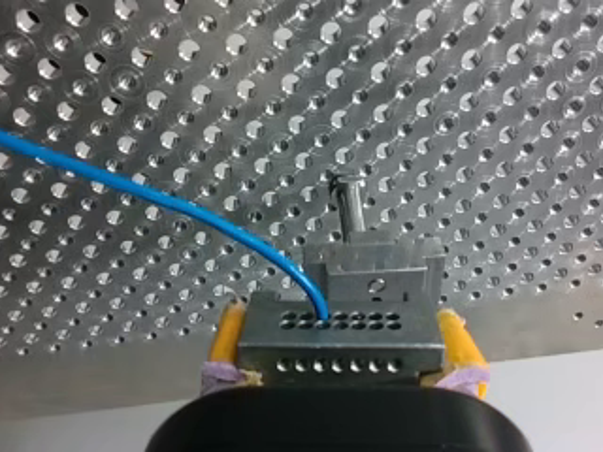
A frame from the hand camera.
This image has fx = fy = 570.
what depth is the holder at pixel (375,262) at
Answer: 171 mm
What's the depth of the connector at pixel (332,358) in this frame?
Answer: 112 mm
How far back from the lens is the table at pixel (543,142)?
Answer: 275 mm
